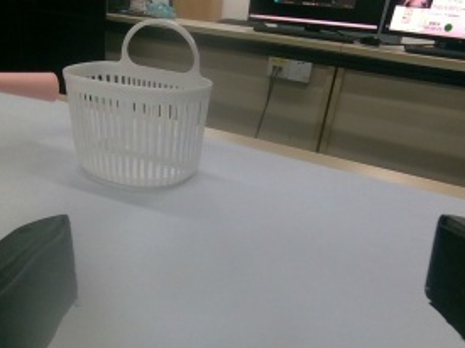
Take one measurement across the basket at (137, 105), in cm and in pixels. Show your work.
Real span ≈ 12.7 cm
Edge pixels: (71, 116), (208, 95)
Span in pixels = √((208 - 71)² + (116 - 95)²) = 139 px
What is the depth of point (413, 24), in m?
1.48
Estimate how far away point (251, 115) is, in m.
1.59
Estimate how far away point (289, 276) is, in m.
0.25
